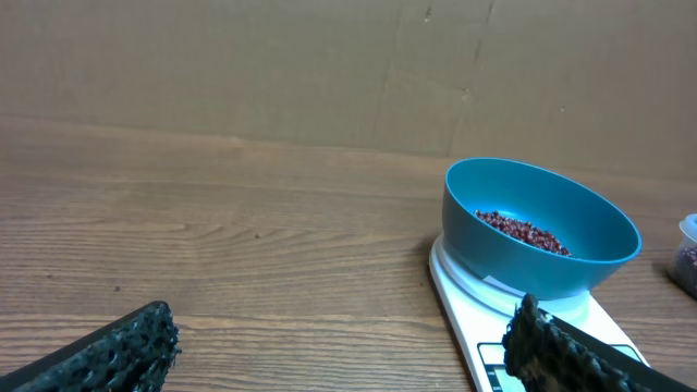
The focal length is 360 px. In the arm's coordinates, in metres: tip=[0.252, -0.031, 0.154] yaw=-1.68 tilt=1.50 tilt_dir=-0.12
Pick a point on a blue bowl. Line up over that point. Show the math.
Blue bowl: pixel (509, 186)
Spot straight below the gripper: below the image
Offset right in the image ≈ 0.195 m
Offset up in the image ≈ 0.280 m
Image right, in the arm's axes = (cos(yaw), sin(yaw)) = (cos(-1.68), sin(-1.68)) = (-0.109, -0.994)
Image up, in the arm's axes = (-sin(yaw), cos(yaw)) = (0.994, -0.109)
Move = offset right × image right + offset up × image up = 0.195 × (-0.109, -0.994) + 0.280 × (0.994, -0.109) = (0.257, -0.224) m
New position = tip + move = (0.252, -0.031) + (0.257, -0.224) = (0.509, -0.255) m
Length of the move = √(0.257² + (-0.224)²) = 0.341 m
Lined up before moving (within 0.02 m)? 0.341 ≥ 0.02, so no
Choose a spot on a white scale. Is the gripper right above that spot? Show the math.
White scale: pixel (480, 301)
Spot straight below the gripper: below the image
Offset right in the image ≈ 0.137 m
Offset up in the image ≈ 0.151 m
Image right, in the arm's axes = (cos(yaw), sin(yaw)) = (cos(-1.68), sin(-1.68)) = (-0.109, -0.994)
Image up, in the arm's axes = (-sin(yaw), cos(yaw)) = (0.994, -0.109)
Move = offset right × image right + offset up × image up = 0.137 × (-0.109, -0.994) + 0.151 × (0.994, -0.109) = (0.135, -0.153) m
New position = tip + move = (0.252, -0.031) + (0.135, -0.153) = (0.387, -0.184) m
Length of the move = √(0.135² + (-0.153)²) = 0.204 m
Lined up (within 0.02 m)? 0.204 ≥ 0.02, so no
